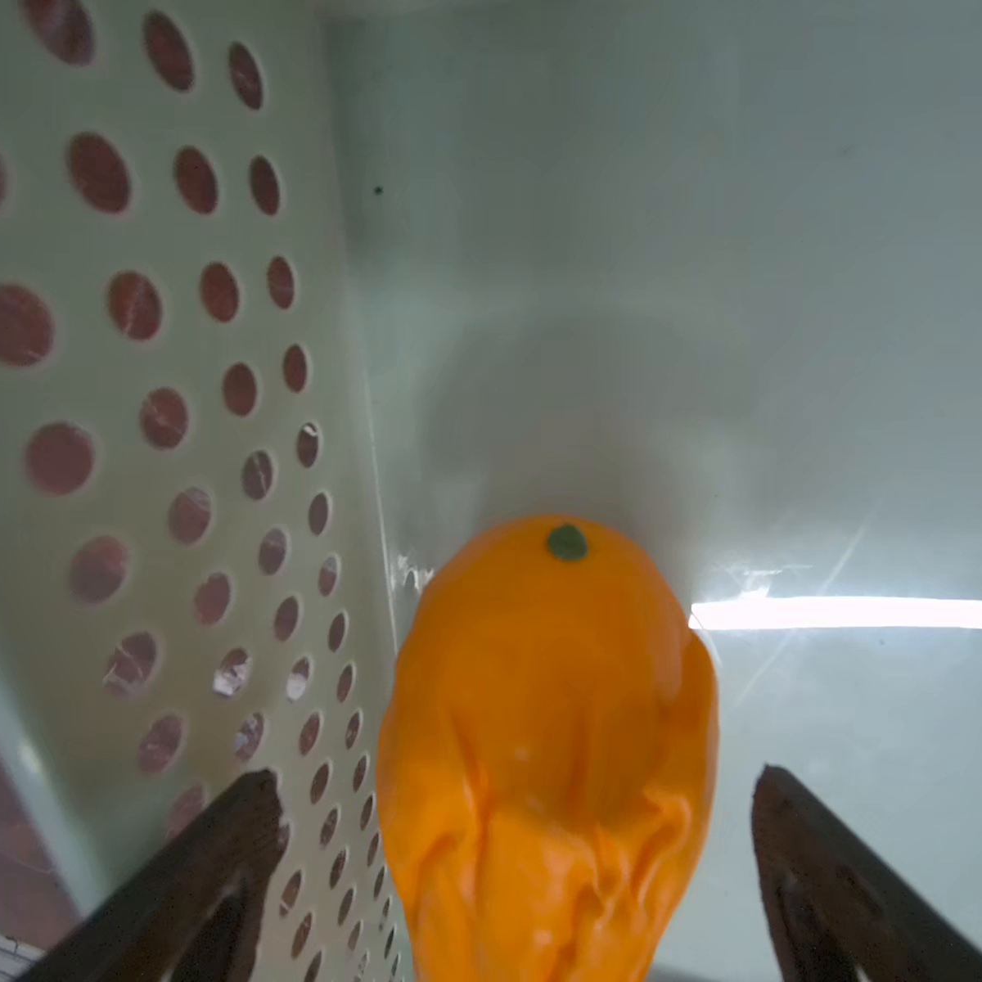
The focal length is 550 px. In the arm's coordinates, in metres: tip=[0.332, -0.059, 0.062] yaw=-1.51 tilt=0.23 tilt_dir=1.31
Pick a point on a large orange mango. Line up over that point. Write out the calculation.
Large orange mango: at (550, 721)
Spot straight below the gripper: (512, 800)
Gap right in the picture ≈ 0.007 m
Gap up in the picture ≈ 0.021 m
Picture right, in the arm's axes = (cos(yaw), sin(yaw)) = (cos(-1.51), sin(-1.51)) = (0.061, -0.998)
Picture up, in the arm's axes = (-sin(yaw), cos(yaw)) = (0.998, 0.061)
Move = gap right × picture right + gap up × picture up = 0.007 × (0.061, -0.998) + 0.021 × (0.998, 0.061) = (0.021, -0.006) m
Goal = tip + move = (0.332, -0.059) + (0.021, -0.006) = (0.353, -0.065) m
Distance to move = √(0.021² + (-0.006)²) = 0.022 m
Lined up before the move (within 0.02 m)? 0.022 ≥ 0.02, so no
